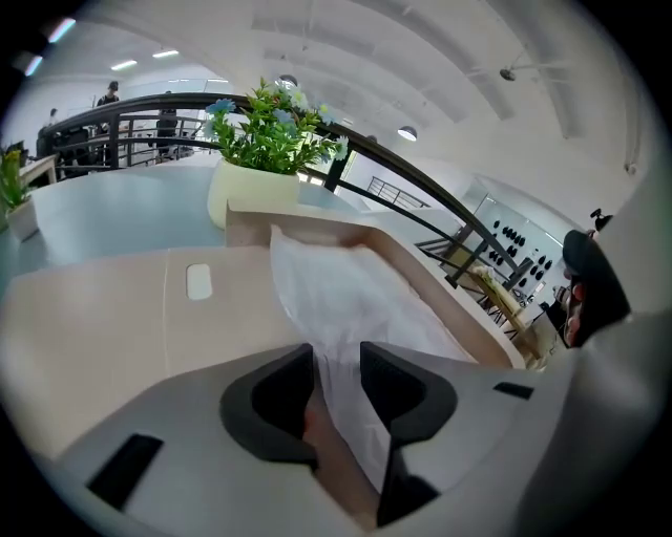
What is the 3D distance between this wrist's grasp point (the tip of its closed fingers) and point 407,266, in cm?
13.5

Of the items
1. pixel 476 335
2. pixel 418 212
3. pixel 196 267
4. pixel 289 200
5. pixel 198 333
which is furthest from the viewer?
pixel 418 212

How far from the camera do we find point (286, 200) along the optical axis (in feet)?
0.630

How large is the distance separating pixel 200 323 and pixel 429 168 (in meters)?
5.749

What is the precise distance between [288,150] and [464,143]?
5284mm

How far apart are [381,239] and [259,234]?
15.6 cm

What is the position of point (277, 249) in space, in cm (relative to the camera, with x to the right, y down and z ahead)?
(-5.6, -1.8, 14.1)

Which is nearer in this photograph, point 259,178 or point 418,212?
point 259,178

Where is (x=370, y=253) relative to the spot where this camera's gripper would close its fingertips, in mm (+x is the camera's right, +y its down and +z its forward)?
(39, -77, 122)

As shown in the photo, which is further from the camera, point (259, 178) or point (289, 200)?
point (289, 200)

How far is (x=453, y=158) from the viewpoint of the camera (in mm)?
3227

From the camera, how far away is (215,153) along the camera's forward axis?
3.164 meters

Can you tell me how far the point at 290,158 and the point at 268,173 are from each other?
3.8cm

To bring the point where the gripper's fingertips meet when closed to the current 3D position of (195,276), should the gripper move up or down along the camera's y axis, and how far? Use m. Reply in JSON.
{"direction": "up", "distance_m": 0.047}

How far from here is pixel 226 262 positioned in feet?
0.437

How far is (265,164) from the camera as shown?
0.155m

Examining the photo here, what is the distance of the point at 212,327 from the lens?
0.288 ft

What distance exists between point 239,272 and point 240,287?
0.063ft

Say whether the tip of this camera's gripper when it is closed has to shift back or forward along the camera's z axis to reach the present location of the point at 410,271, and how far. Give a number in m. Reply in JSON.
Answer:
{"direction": "forward", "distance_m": 0.088}

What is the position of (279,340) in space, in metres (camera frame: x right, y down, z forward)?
(-0.041, 0.051, 0.103)

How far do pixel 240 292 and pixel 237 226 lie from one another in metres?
0.063

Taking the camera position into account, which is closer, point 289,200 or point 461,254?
point 289,200

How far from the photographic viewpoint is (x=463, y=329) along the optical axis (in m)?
0.150

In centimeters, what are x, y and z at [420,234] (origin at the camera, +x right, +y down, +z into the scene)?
(157.4, -66.2, 281.3)

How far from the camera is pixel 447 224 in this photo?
2779 mm

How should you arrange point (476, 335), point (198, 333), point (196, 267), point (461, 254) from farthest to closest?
1. point (461, 254)
2. point (476, 335)
3. point (196, 267)
4. point (198, 333)

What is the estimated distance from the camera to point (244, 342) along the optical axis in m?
0.091
